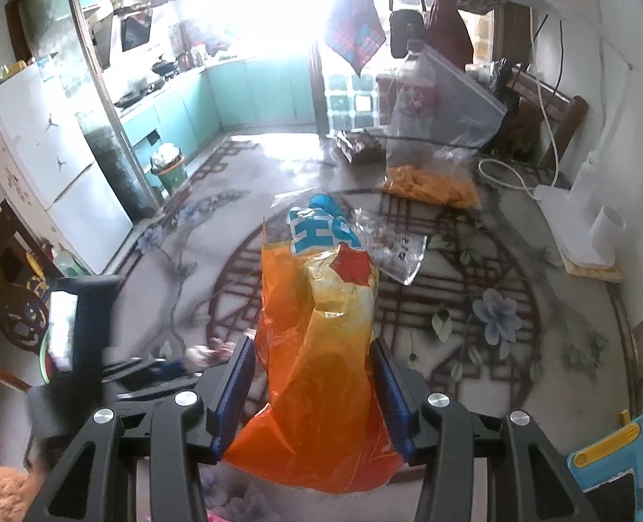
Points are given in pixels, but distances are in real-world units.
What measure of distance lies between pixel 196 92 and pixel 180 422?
111.63 inches

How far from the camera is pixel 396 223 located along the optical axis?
0.423 m

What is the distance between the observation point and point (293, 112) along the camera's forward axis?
244.1 centimetres

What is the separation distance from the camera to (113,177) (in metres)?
1.574

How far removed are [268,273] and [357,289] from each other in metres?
0.038

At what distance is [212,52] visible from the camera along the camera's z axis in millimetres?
2277

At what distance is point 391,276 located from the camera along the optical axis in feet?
1.172

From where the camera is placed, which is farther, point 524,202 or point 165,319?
point 524,202

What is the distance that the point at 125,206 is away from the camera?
5.614 ft

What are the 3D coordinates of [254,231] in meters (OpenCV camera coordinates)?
(-0.105, -0.047, 0.441)

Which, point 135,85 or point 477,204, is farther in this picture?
point 135,85

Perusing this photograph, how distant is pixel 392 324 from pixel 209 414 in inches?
10.69

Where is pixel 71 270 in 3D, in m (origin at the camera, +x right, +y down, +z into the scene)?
(-1.607, 0.038, 1.333)

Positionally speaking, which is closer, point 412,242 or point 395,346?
point 395,346

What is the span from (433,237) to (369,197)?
13.2cm

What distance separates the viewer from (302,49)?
1932 mm

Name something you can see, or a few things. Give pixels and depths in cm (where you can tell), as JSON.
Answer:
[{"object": "small green bin", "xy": [170, 169], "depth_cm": 175.4}, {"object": "white appliance", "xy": [583, 220]}, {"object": "orange plastic bag", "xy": [320, 361], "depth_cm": 9.1}, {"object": "fridge", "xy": [53, 159]}, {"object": "clear plastic wrapper", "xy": [395, 248]}]

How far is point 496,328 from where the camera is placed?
0.957 feet
